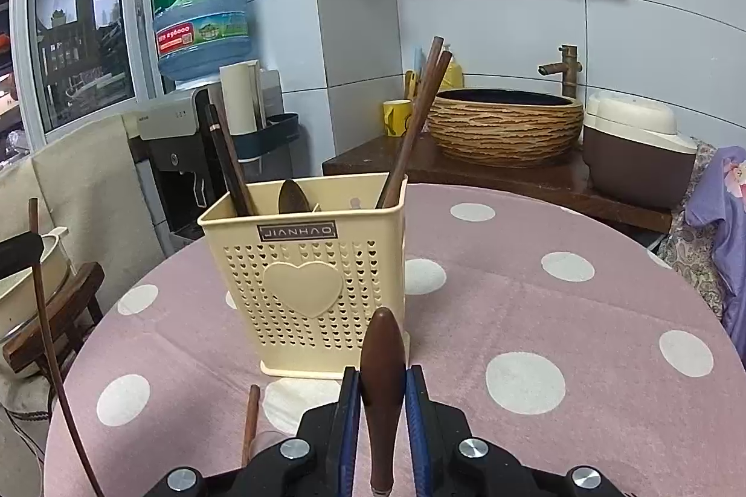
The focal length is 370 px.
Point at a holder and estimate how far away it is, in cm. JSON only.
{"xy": [312, 280], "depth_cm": 24.8}
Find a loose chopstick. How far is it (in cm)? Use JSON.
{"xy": [250, 423], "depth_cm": 26.8}
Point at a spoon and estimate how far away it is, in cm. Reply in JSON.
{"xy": [384, 377], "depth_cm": 11.5}
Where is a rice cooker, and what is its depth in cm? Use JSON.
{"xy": [641, 153], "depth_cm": 48.0}
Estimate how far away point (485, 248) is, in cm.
46.4
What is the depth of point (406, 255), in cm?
46.9
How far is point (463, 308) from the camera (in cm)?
37.3
